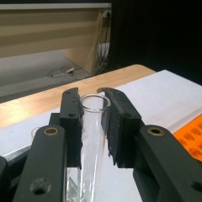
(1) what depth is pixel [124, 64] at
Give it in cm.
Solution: 152.7 cm
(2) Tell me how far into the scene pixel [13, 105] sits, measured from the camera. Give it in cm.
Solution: 39.2 cm
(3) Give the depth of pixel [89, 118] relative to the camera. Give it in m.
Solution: 0.090 m
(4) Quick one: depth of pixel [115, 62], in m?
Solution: 1.522 m
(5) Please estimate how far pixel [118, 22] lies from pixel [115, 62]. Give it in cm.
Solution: 30.7 cm
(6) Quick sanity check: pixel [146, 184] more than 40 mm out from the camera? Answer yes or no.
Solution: yes
